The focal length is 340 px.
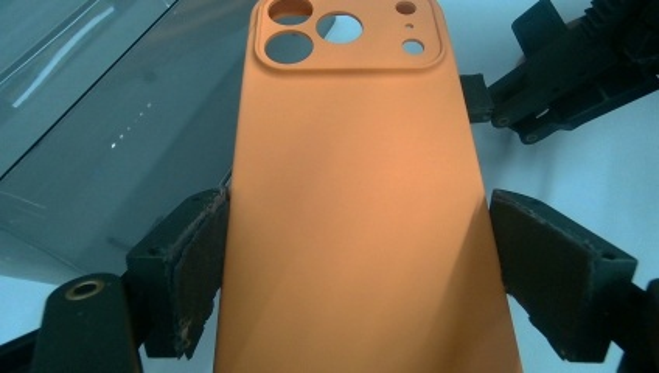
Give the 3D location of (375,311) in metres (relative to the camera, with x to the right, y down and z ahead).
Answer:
(0.010, 0.028, 0.077)

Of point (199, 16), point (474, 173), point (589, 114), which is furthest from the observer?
point (199, 16)

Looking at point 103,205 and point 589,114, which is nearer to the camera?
point 589,114

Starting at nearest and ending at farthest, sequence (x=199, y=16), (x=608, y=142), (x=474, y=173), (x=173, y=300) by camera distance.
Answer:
1. (x=173, y=300)
2. (x=474, y=173)
3. (x=608, y=142)
4. (x=199, y=16)

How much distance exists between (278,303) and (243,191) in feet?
0.097

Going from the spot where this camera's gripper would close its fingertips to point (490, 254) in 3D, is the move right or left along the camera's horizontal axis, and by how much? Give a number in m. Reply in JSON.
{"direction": "right", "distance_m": 0.030}

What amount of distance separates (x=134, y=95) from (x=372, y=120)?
0.176 meters

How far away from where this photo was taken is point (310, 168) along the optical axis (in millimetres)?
90

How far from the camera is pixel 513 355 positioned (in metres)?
0.074

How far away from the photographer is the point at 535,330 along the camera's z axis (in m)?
0.157

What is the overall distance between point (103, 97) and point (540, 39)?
0.775ft

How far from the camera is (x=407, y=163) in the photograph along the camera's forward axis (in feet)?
0.299

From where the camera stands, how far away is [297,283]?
79 millimetres

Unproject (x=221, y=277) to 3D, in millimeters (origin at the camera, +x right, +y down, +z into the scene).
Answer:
(-26, 22, 82)

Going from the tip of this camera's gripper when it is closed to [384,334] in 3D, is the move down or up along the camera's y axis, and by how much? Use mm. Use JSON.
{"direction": "down", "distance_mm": 25}

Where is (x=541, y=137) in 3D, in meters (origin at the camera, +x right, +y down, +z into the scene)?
(0.102, -0.024, 0.161)

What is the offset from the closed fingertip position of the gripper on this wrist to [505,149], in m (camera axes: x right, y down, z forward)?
(0.094, -0.029, 0.083)

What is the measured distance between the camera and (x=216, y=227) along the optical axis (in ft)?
0.259

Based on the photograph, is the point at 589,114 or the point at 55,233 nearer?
the point at 589,114

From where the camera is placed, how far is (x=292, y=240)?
0.083 meters

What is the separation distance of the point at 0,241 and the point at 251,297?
171 mm

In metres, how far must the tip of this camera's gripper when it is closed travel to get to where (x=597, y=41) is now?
0.107

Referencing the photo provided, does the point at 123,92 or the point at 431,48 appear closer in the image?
the point at 431,48

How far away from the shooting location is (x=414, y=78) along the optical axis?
0.101m

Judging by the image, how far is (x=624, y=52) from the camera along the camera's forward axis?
12.0 cm

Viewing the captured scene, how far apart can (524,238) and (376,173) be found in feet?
0.123

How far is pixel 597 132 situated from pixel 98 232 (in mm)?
288
